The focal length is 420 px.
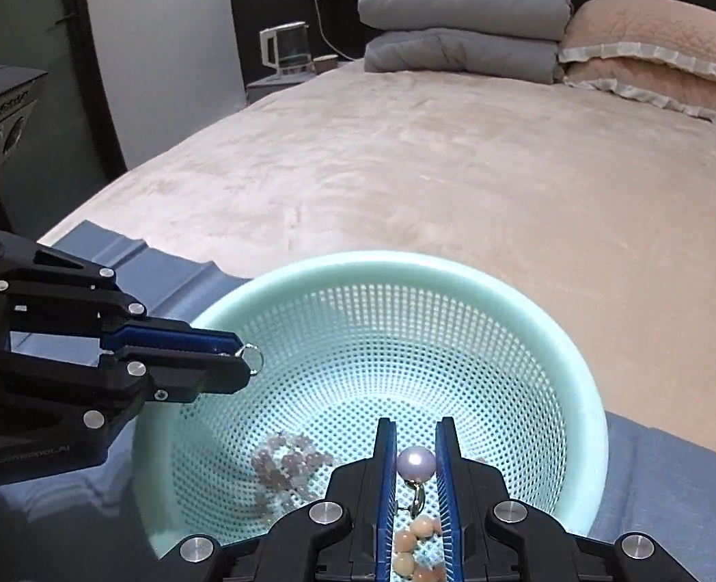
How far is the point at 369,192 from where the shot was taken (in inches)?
18.81

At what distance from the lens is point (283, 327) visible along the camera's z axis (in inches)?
9.73

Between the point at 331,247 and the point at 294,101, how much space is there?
0.725m

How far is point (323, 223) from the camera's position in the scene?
432 mm

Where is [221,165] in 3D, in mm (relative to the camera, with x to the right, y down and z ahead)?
(-229, -209, 654)

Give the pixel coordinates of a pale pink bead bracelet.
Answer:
[290, 464]

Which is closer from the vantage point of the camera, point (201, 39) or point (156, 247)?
point (156, 247)

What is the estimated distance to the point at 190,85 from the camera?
1.801 metres

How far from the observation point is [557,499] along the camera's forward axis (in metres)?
0.134

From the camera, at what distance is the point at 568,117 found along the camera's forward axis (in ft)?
2.298

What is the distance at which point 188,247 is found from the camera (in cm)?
44.4

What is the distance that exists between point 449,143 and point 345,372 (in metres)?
0.449

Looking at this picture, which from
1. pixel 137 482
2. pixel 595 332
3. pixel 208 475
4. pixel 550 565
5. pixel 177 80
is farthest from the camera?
pixel 177 80

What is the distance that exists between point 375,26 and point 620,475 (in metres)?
1.372

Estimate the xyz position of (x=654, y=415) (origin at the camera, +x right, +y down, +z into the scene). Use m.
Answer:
(0.186, 0.076, 0.209)

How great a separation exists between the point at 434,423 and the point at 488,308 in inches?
2.98

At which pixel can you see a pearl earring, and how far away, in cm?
[416,464], 10.9 cm

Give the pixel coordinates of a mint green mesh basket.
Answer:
[580,392]

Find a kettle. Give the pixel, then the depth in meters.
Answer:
(286,47), 1.518 meters

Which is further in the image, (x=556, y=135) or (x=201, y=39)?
(x=201, y=39)

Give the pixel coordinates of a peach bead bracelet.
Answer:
(416, 550)

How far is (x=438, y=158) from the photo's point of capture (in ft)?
1.789
